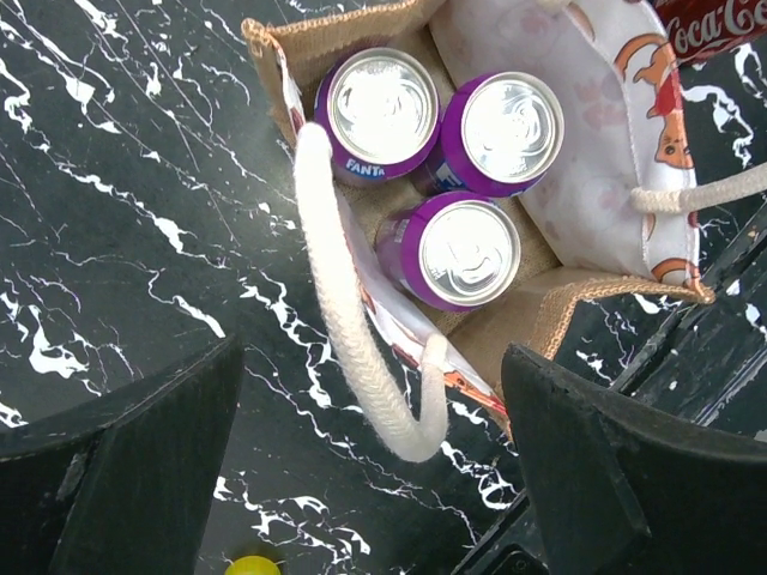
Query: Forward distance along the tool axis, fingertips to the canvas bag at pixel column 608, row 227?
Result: roughly 11 cm
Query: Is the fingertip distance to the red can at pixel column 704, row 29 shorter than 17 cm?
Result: no
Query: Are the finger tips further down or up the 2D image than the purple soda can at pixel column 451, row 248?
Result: down
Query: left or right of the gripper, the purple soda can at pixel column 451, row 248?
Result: right
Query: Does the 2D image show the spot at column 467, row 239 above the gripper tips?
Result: yes
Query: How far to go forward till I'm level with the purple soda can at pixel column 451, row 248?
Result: roughly 9 cm
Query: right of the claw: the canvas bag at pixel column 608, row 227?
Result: yes
